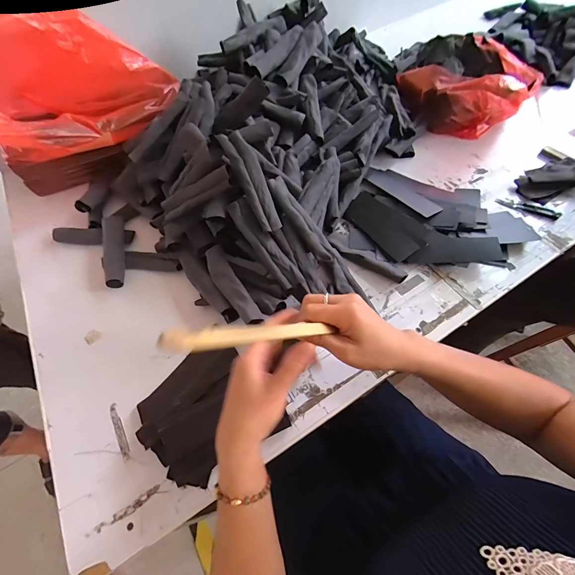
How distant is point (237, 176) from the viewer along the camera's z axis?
0.43 m

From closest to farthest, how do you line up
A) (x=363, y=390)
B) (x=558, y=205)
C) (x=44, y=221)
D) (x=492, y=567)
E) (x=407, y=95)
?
1. (x=492, y=567)
2. (x=363, y=390)
3. (x=558, y=205)
4. (x=44, y=221)
5. (x=407, y=95)

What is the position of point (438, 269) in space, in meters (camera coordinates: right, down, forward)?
(0.252, -0.029, 0.510)

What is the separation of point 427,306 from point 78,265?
0.61m

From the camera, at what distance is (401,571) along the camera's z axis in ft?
1.21

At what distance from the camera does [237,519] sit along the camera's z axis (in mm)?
284

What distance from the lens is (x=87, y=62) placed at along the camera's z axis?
0.63m

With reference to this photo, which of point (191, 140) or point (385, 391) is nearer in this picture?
point (191, 140)

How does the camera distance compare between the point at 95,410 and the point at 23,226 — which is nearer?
the point at 95,410

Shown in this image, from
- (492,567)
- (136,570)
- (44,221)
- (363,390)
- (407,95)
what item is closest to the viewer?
(492,567)

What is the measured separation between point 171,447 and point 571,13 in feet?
4.11

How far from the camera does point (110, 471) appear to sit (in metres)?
0.39

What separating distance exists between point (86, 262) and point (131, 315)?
0.15 meters

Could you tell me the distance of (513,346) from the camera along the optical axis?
1.01 metres

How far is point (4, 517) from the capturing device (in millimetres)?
1401

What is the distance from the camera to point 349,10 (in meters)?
1.55

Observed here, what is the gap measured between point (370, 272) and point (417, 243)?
0.308 ft

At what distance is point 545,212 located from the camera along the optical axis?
0.56m

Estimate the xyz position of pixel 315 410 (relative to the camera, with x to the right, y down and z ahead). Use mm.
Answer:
(37, 166, 414)

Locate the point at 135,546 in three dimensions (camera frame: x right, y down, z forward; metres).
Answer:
(-0.173, 0.296, 0.350)

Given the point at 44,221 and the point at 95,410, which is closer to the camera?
the point at 95,410

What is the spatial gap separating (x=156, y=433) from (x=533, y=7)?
4.441ft

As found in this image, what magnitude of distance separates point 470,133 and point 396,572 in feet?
2.62
